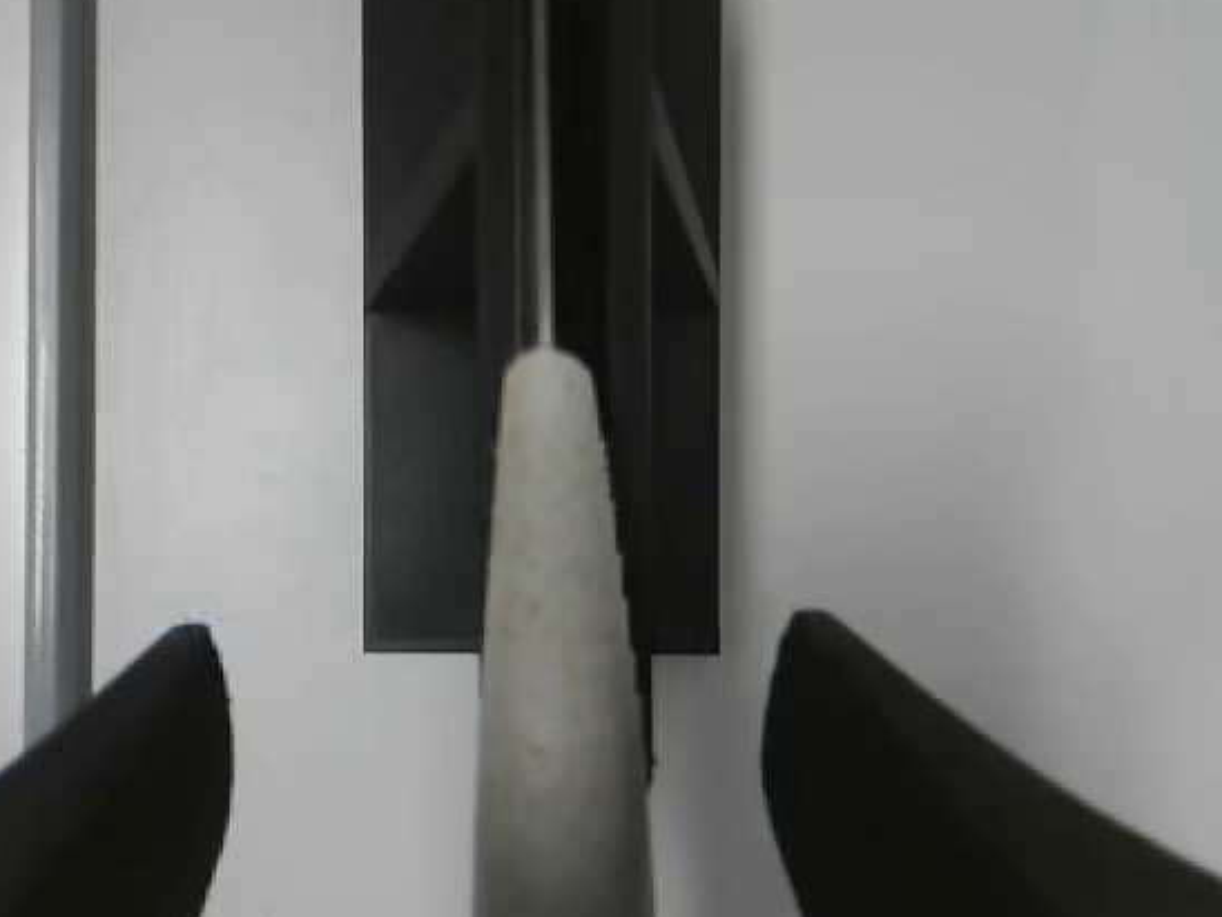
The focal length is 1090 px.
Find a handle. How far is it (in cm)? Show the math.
Pixel: (565, 766)
Opposite edges: (480, 700), (641, 700)
Size in pixels = 641 - 480 = 161 px
Actual size: about 1.6 cm
Depth = focal length * actual size / size in pixels = 1090 * 1.6 / 161 = 10.8 cm
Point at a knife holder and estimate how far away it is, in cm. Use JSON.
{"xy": [431, 478], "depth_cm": 23.6}
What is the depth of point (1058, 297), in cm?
23.8
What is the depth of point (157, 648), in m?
0.109
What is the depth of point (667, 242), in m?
0.176
